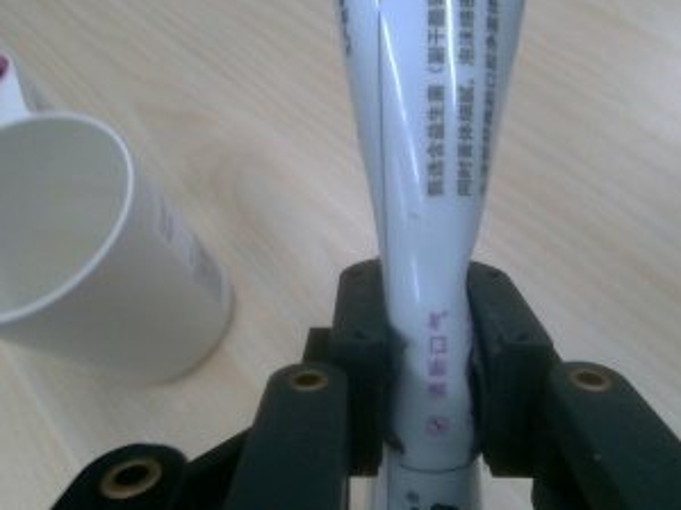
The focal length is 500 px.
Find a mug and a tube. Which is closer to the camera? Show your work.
Mug: pixel (53, 258), depth ≈ 20.4 cm
Tube: pixel (429, 44), depth ≈ 7.4 cm
Comparison: 7.4 < 20.4
Answer: tube
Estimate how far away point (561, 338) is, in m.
0.217
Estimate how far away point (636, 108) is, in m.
0.265
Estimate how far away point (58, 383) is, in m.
0.231
